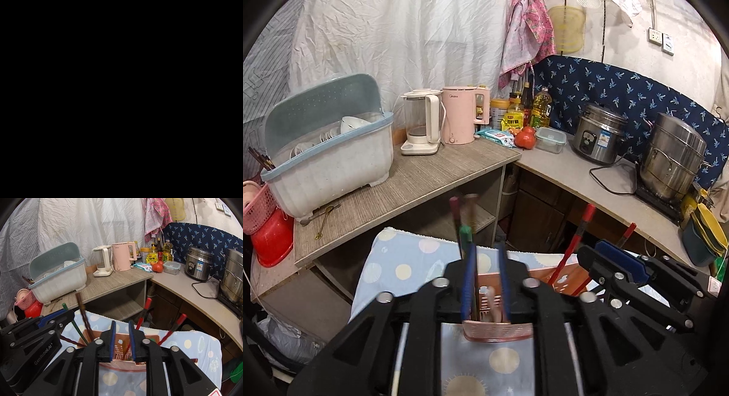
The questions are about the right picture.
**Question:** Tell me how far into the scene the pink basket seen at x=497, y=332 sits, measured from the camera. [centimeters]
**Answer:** Approx. 19.8 centimeters

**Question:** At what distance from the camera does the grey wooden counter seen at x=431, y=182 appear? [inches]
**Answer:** Approx. 19.7 inches

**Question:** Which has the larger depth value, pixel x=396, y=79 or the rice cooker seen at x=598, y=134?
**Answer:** The rice cooker seen at x=598, y=134

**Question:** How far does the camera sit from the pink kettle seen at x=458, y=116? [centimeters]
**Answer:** Approx. 66.0 centimeters

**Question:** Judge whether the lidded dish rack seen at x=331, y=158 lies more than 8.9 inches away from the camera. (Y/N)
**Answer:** Y

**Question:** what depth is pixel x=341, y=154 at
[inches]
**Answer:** Approx. 13.0 inches

